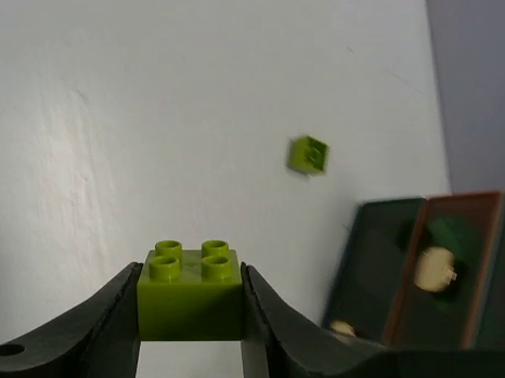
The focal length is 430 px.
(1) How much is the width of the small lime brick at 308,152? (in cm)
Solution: 3.8 centimeters
